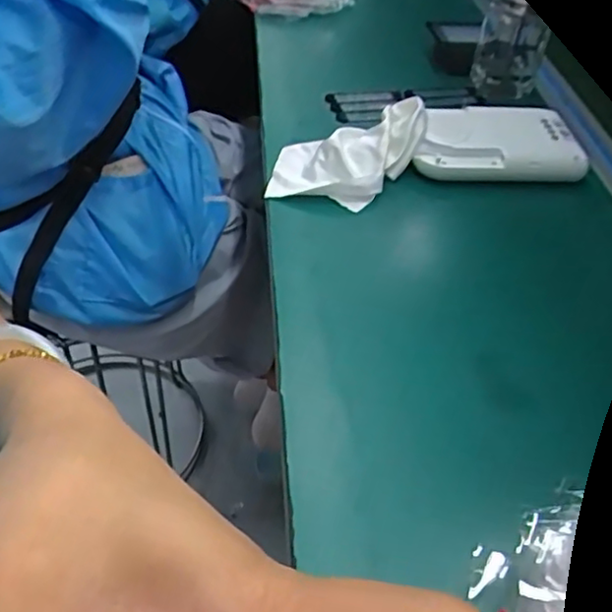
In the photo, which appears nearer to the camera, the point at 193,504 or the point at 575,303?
the point at 193,504

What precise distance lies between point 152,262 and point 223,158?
19.0 centimetres

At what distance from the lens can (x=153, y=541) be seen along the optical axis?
0.426 ft

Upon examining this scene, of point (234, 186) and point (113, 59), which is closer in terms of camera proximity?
point (113, 59)

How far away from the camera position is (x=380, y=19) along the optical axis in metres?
0.766

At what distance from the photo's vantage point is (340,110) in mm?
632

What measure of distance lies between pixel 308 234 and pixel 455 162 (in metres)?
0.149

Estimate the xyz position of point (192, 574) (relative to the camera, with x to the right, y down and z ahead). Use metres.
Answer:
(-0.022, 0.052, 0.127)

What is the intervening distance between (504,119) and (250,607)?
1.791 feet

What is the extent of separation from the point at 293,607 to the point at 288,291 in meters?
0.326

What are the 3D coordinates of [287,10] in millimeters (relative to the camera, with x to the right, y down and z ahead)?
(-22, -356, 784)

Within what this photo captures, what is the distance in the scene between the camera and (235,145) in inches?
33.03

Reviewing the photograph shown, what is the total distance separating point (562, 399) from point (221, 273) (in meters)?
0.478

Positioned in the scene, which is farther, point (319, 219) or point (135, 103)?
point (135, 103)

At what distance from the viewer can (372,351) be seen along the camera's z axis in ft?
1.369

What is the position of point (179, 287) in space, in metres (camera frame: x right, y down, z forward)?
(-0.142, -0.020, 0.733)

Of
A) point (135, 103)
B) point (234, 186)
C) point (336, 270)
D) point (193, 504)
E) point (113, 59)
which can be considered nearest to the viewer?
point (193, 504)

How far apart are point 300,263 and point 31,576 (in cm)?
36.0

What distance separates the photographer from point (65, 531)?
0.124 metres

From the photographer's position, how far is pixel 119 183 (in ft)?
2.281

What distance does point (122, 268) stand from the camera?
712 millimetres

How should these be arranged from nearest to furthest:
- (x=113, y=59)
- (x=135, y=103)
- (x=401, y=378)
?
(x=401, y=378), (x=113, y=59), (x=135, y=103)

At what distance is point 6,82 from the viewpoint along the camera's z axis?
493 millimetres
